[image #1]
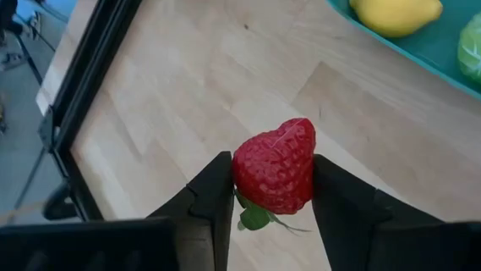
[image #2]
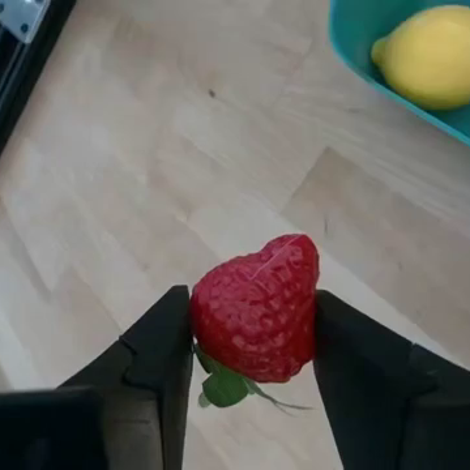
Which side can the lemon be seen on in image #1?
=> right
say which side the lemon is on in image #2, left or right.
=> right
